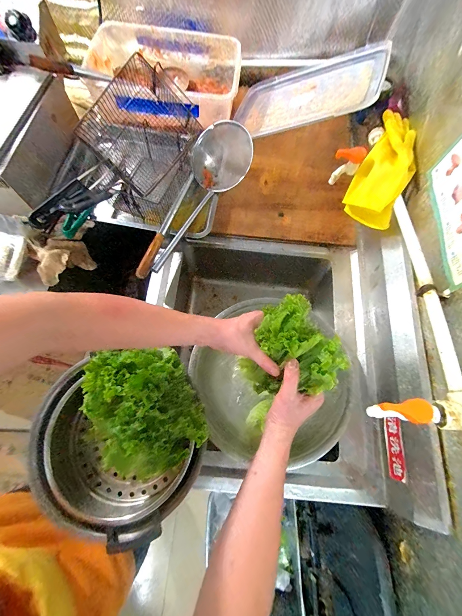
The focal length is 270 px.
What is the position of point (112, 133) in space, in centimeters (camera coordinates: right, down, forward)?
(-31.3, -46.2, 71.5)

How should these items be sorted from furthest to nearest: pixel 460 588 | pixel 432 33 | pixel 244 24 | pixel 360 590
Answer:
pixel 244 24 → pixel 360 590 → pixel 432 33 → pixel 460 588

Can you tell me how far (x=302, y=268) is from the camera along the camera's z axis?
0.85 metres

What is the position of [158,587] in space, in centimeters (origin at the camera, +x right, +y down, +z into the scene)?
(-25.6, 98.7, 95.2)

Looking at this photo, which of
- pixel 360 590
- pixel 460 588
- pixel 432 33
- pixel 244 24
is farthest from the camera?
pixel 244 24

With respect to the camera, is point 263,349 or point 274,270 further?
point 274,270

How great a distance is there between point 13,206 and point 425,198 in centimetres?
91.1

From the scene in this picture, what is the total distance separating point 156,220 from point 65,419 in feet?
1.71

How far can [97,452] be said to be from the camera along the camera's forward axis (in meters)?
0.51

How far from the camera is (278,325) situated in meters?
0.42

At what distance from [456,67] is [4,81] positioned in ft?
3.02

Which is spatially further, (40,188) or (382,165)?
(40,188)

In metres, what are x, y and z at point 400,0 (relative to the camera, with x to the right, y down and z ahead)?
(0.406, -0.737, 0.647)

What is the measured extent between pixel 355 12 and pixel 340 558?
142.3 cm

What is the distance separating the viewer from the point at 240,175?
2.262ft

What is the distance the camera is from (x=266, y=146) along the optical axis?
0.80 meters

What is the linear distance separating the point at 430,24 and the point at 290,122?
0.32m

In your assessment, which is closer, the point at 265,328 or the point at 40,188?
the point at 265,328

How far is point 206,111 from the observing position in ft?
2.33

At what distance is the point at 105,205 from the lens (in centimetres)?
68.6

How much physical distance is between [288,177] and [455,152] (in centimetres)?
39.0

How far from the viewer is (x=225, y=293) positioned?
2.998ft

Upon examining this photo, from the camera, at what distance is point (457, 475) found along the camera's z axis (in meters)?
0.44
